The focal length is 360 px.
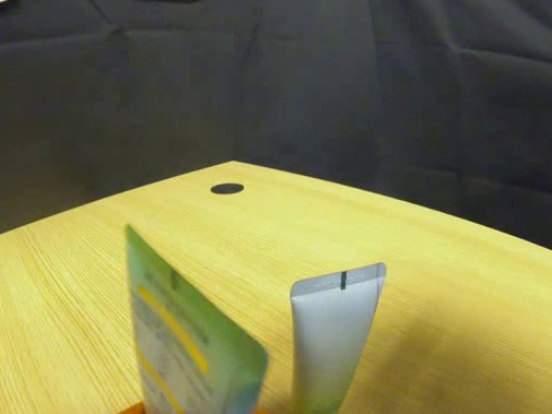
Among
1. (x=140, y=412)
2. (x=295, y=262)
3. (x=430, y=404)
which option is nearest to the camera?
(x=140, y=412)

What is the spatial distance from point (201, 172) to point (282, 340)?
0.515 m

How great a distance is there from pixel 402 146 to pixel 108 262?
799 millimetres

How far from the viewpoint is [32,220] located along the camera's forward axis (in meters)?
0.459

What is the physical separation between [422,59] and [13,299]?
97.7 centimetres

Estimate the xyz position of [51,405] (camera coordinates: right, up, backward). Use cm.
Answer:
(-14.4, -14.9, -16.0)

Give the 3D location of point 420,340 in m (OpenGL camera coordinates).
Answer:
(0.124, -0.115, -0.250)

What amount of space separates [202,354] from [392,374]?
0.201 m

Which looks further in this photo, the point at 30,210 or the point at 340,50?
the point at 340,50

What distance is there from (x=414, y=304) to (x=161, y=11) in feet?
1.916

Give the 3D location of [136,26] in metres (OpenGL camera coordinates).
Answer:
(-0.196, 0.337, -0.458)

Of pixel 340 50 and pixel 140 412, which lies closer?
pixel 140 412

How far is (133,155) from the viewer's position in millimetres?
565

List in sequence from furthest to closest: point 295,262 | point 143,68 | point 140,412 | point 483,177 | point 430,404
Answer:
point 483,177 > point 143,68 > point 295,262 > point 430,404 > point 140,412

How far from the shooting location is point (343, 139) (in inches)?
36.02

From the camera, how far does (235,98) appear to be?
679mm

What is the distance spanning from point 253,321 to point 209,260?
0.116m

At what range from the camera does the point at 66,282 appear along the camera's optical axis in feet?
1.009

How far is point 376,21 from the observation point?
2.573ft

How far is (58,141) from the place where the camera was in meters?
0.449

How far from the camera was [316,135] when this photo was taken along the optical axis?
0.868 m

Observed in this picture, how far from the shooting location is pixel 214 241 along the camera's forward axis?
40.4 centimetres

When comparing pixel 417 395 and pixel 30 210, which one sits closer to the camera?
pixel 417 395
